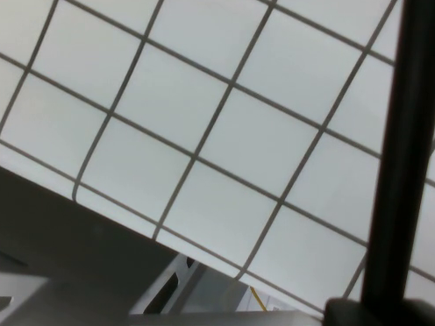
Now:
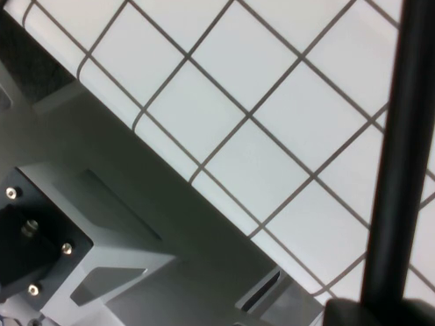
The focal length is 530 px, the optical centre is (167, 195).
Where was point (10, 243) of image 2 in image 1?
out of view
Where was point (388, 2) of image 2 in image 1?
out of view
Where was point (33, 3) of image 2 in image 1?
out of view
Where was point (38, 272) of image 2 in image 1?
out of view
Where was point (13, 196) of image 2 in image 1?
out of view
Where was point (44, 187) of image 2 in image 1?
out of view
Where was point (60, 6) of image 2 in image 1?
out of view
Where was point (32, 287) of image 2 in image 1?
out of view
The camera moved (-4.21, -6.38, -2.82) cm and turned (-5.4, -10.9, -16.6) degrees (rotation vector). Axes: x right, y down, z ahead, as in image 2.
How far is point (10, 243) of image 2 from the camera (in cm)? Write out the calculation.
In image 1: out of view, so can't triangulate
Depth by eye ~ 36.4 cm
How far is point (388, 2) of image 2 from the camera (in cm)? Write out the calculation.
In image 1: out of view, so can't triangulate
Depth by eye ~ 29.8 cm
